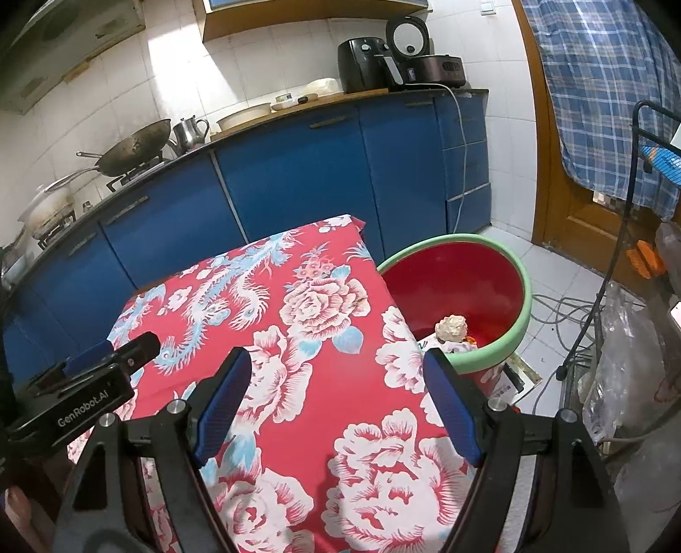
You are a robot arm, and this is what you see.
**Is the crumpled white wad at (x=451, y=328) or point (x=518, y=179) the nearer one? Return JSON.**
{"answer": "crumpled white wad at (x=451, y=328)"}

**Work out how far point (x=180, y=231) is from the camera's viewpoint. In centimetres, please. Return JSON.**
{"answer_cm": 65.6}

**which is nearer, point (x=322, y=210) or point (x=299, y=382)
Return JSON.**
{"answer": "point (x=299, y=382)"}

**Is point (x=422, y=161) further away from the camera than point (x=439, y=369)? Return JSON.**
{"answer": true}

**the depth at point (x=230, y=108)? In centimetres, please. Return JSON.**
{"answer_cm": 95.9}

